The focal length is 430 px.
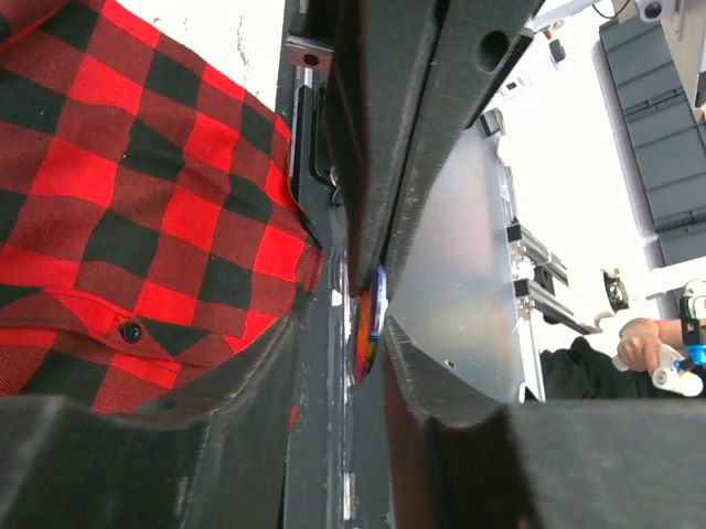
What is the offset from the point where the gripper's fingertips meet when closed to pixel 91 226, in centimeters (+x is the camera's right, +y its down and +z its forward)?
(-15.4, -4.5, 11.0)

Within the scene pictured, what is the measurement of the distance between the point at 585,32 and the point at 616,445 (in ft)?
9.347

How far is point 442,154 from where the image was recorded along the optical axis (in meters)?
0.122

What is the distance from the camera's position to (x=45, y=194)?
0.243 meters

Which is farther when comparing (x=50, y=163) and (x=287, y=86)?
(x=287, y=86)

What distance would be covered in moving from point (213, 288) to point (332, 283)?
0.130 m

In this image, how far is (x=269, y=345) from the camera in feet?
0.368

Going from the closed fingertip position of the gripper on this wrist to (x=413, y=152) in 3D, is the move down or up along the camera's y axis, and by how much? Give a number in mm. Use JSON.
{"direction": "up", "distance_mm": 52}

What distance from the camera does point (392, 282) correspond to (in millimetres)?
138

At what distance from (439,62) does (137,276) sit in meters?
0.237

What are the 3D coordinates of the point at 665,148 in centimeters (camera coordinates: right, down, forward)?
(140.8, -55.3, 194.0)

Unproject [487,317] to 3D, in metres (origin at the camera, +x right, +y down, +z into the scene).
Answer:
(0.199, 0.073, 0.656)

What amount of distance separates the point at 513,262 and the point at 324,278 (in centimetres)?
49.8

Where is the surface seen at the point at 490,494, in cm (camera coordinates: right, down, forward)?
(1.0, 1.7, 3.3)

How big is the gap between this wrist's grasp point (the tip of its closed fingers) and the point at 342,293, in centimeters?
27.4

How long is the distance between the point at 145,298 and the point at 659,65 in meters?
2.553

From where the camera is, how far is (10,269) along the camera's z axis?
0.737 ft

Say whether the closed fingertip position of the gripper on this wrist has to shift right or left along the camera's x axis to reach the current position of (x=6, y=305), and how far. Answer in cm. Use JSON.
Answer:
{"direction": "left", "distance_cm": 17.2}

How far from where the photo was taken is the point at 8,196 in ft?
0.753

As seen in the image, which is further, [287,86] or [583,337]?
[583,337]

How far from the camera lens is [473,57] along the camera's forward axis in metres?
0.109

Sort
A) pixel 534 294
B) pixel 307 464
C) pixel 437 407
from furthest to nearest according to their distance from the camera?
pixel 534 294
pixel 307 464
pixel 437 407

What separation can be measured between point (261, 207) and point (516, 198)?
28.08 inches

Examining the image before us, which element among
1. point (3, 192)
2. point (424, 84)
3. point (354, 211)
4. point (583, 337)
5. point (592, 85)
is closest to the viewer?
point (424, 84)

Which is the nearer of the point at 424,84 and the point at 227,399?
the point at 227,399

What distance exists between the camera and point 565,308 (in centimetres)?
91.8

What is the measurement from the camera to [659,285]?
895 mm
